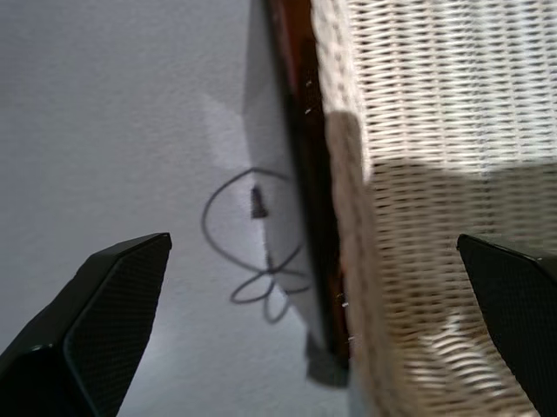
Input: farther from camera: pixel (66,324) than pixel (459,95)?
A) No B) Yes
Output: A
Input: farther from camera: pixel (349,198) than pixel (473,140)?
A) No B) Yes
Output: A
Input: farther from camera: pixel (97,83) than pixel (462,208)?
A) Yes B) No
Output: A
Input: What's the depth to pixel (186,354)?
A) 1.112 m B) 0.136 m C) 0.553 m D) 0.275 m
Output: C
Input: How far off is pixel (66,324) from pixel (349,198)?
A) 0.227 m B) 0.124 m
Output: B
